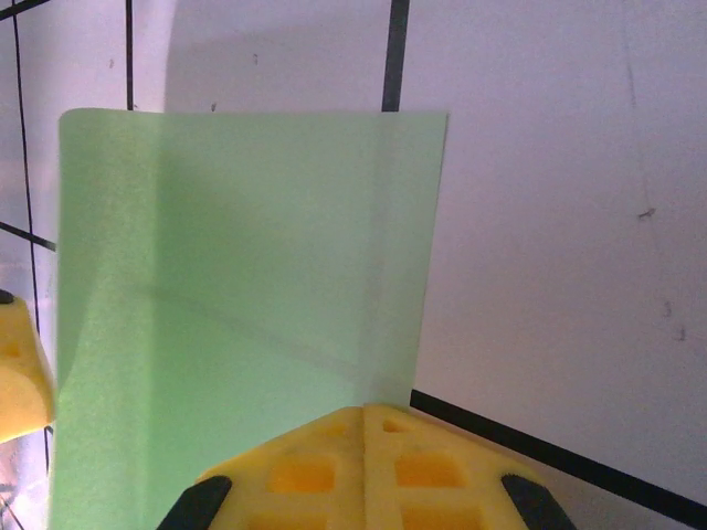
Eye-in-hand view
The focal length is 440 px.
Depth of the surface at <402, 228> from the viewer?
8cm
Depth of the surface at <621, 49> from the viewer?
6cm
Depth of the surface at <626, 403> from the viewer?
6cm
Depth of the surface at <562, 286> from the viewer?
7cm
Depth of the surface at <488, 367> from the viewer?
8cm
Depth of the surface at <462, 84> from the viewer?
7cm
